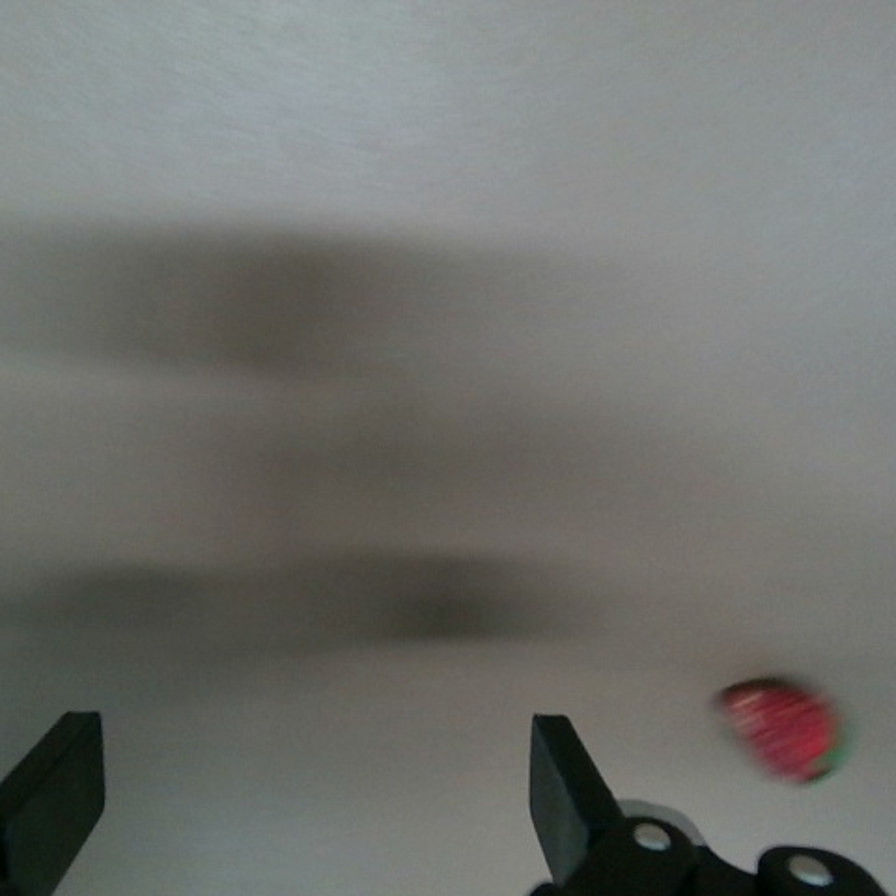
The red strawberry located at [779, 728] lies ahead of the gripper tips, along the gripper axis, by 7.4 cm.
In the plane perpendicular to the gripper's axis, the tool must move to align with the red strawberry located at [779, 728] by 15.0 cm right and 3.6 cm down.
